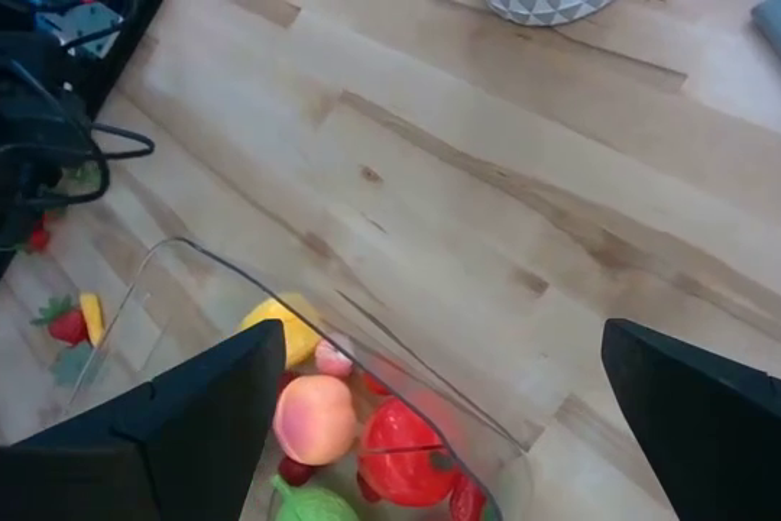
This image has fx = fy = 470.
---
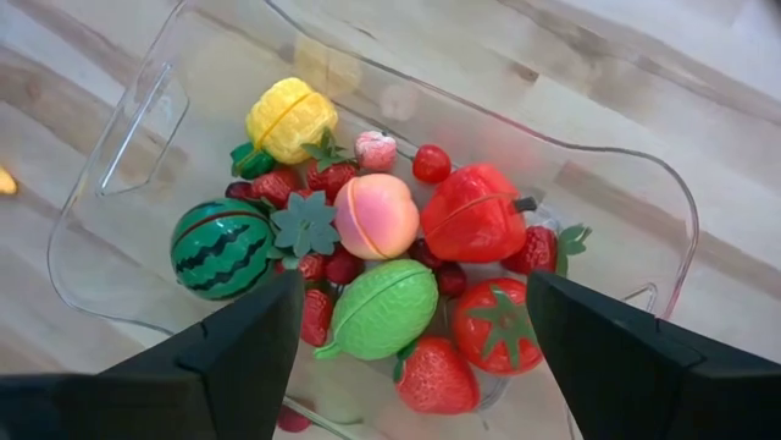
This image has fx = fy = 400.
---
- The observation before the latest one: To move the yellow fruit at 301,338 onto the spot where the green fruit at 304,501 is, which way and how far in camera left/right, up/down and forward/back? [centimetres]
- 0.8 centimetres to the right / 9.1 centimetres down / 3.0 centimetres back
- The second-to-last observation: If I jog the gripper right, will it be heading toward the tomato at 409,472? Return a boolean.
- false
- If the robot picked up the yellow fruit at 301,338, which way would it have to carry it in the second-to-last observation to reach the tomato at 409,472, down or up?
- down
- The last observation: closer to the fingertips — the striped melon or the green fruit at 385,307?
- the green fruit
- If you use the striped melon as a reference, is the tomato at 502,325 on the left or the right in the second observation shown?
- right
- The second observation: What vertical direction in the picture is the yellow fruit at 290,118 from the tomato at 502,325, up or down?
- up
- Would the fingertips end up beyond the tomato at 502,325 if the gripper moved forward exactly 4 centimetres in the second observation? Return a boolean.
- false
